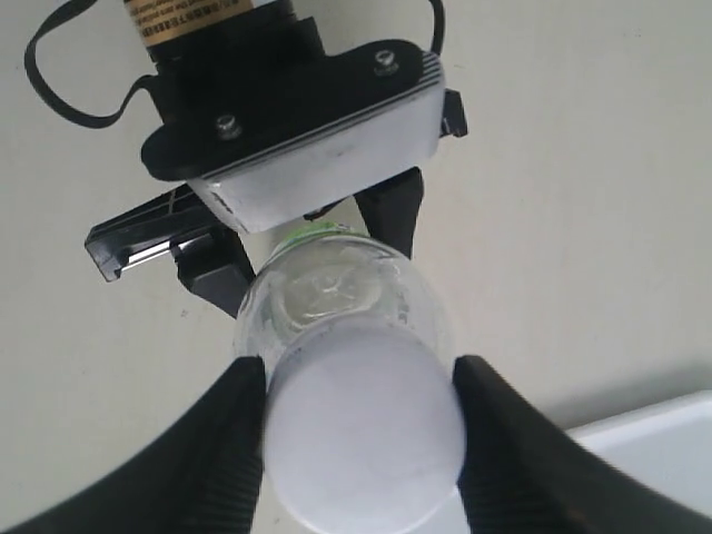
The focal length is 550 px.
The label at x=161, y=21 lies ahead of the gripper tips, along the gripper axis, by 9 cm.
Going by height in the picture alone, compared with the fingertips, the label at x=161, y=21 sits higher.
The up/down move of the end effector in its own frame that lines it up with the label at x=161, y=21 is 8 cm up.
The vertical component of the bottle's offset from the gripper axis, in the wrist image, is 2 cm up.
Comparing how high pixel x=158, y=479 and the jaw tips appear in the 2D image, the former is lower.
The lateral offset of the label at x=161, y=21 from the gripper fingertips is 6 cm to the left.
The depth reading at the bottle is 11 cm.
